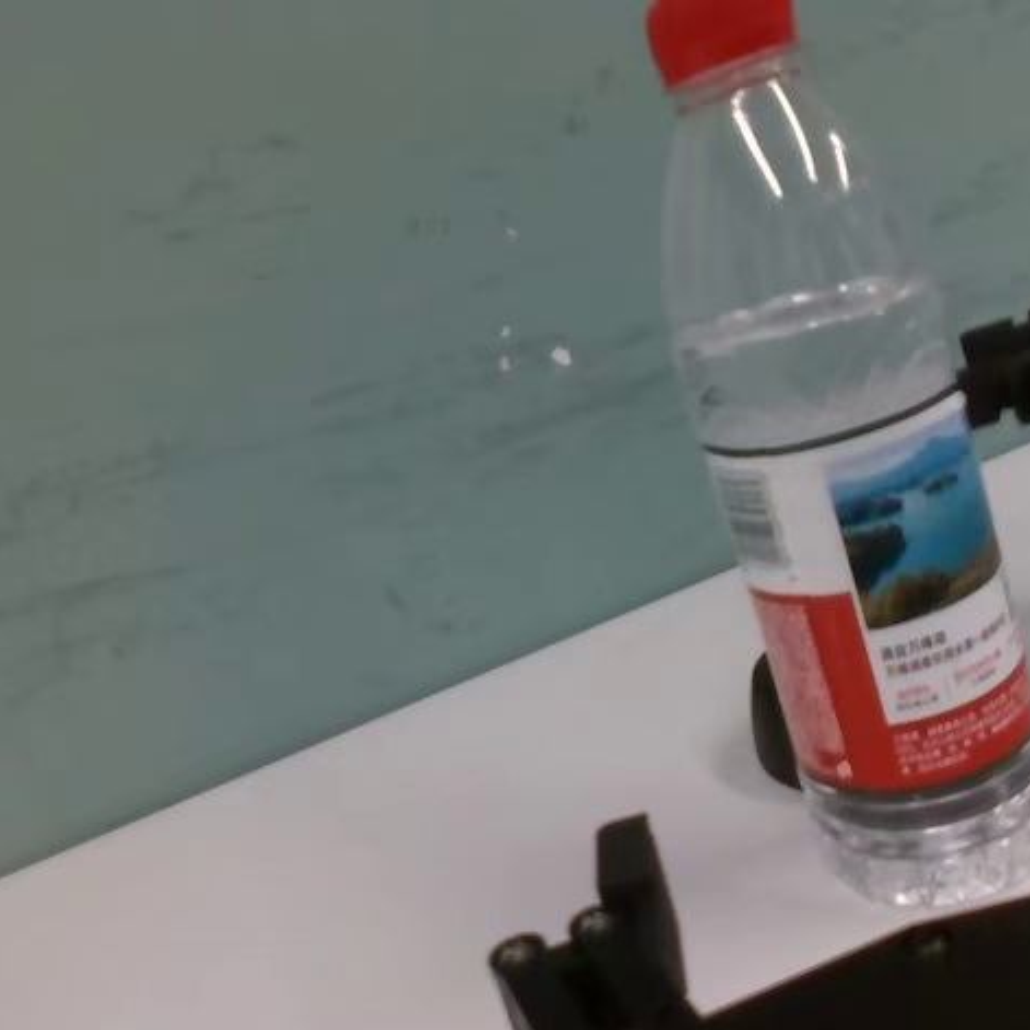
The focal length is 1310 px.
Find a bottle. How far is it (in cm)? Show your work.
Location: (805, 315)
Endpoints: (712, 474), (966, 415)
Span in pixels = √((966 - 712)² + (474 - 415)²) = 261 px
Real span ≈ 6.0 cm
Depth = focal length × real span / span in pixels = 1310 × 6.0 / 261 = 30.1 cm
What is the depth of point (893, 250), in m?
0.296
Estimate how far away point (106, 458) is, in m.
0.525
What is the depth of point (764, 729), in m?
0.419
